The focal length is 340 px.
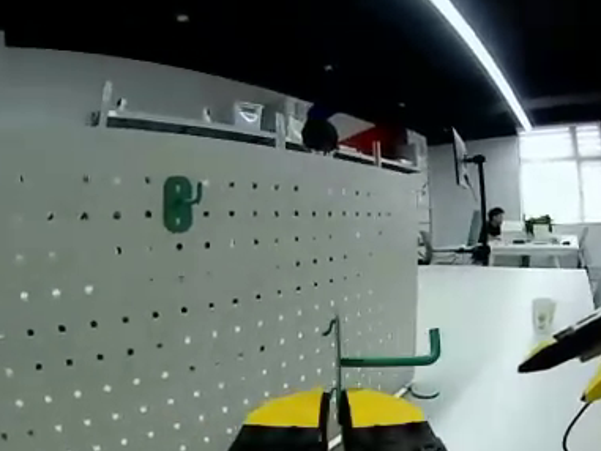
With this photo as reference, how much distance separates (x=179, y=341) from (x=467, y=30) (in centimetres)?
298.4

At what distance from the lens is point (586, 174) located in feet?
13.131

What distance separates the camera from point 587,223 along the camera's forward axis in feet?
13.002

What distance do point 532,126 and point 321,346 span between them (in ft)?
19.629

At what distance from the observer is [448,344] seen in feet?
2.311

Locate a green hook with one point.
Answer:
(409, 361)

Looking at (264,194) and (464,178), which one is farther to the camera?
(464,178)

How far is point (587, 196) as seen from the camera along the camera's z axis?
398.2 cm

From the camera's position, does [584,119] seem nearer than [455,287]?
No

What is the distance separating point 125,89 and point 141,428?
2.891m

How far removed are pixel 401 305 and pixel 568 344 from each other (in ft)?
0.935

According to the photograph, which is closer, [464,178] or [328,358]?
[328,358]

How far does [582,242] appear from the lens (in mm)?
3504

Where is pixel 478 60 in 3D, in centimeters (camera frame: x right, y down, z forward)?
(172.2, -165.7, 266.3)

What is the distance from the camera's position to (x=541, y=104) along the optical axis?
3823mm

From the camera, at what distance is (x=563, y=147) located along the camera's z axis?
424.6 centimetres

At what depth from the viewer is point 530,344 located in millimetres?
607

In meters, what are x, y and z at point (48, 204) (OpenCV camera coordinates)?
(-0.176, -0.016, 0.182)
